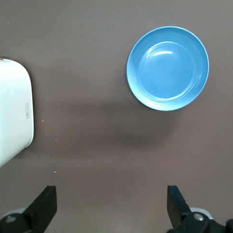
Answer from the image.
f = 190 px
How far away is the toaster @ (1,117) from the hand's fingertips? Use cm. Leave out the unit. 30.6
